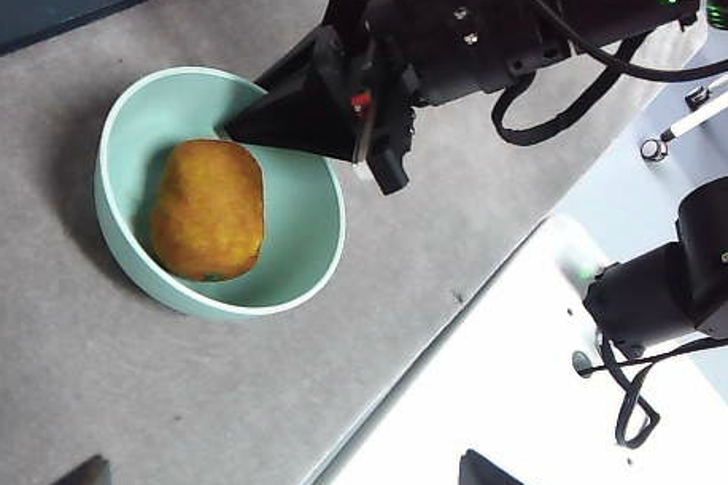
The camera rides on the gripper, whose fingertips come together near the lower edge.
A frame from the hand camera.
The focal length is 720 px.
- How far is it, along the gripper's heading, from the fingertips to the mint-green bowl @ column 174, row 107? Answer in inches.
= 9.9
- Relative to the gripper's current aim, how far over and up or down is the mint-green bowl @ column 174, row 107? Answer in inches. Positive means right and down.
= [-2.2, -1.4]
